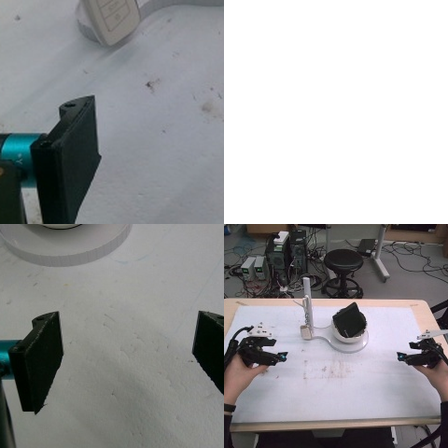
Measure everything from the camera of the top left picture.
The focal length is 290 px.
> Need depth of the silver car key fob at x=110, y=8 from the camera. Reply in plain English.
233 mm or so.
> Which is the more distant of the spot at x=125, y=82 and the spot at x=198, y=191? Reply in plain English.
The spot at x=125, y=82 lies farther out.
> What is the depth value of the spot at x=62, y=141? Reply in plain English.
Depth: 80 mm.
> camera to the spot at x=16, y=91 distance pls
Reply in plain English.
It's about 252 mm away.
